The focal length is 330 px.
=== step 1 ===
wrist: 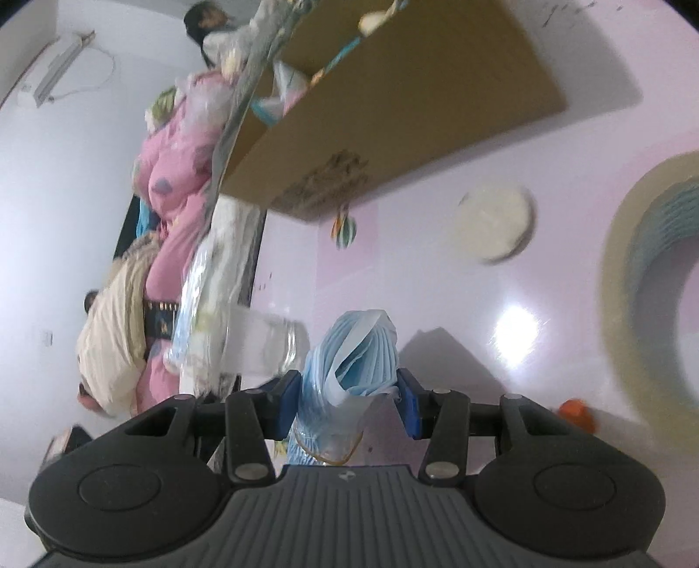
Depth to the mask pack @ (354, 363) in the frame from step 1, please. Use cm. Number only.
13.4

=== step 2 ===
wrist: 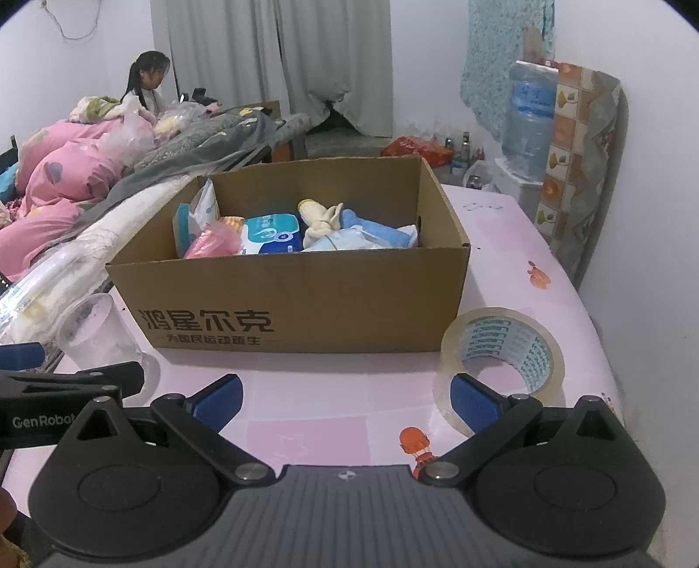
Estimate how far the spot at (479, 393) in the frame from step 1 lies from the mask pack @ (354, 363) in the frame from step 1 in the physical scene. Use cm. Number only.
7.8

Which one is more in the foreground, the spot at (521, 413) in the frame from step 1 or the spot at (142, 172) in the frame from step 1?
spot at (521, 413) in the frame from step 1

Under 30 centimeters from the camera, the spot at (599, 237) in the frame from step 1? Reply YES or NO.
YES

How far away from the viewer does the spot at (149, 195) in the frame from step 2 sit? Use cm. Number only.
51.1

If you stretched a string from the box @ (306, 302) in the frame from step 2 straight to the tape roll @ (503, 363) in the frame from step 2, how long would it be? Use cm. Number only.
17.8

